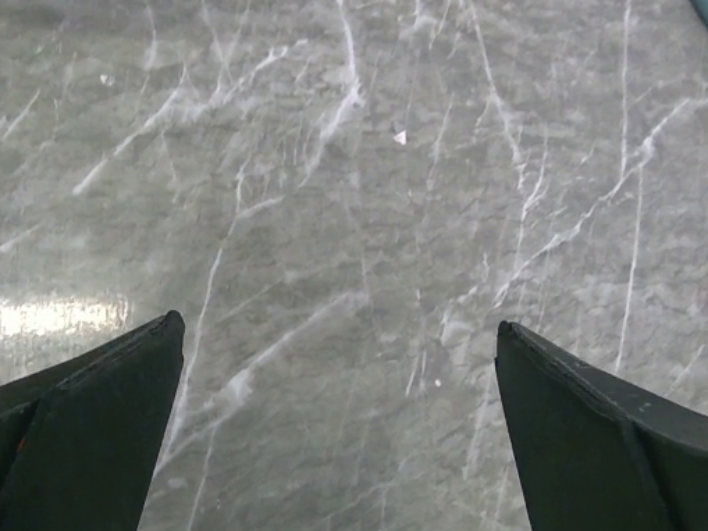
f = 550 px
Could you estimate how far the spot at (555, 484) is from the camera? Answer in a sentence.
The camera sees the spot at (555, 484) at a depth of 10.3 centimeters.

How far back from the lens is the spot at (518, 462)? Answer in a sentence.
The estimated depth of the spot at (518, 462) from the camera is 12.6 centimeters.

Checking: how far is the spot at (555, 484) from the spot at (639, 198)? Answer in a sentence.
Going straight from the spot at (555, 484) to the spot at (639, 198) covers 39.2 centimeters.

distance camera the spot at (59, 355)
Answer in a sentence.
The estimated depth of the spot at (59, 355) from the camera is 26.2 centimeters.

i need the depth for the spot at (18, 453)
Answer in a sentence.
The estimated depth of the spot at (18, 453) from the camera is 7.9 centimeters.

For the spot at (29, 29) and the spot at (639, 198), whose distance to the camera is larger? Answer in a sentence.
As for the spot at (29, 29) and the spot at (639, 198), the farther away is the spot at (639, 198).

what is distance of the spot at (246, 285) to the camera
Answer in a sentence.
The photo places the spot at (246, 285) at a depth of 30.2 centimeters.

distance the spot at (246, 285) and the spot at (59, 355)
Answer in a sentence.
In the real scene, the spot at (246, 285) and the spot at (59, 355) are separated by 9.8 centimeters, point to point.

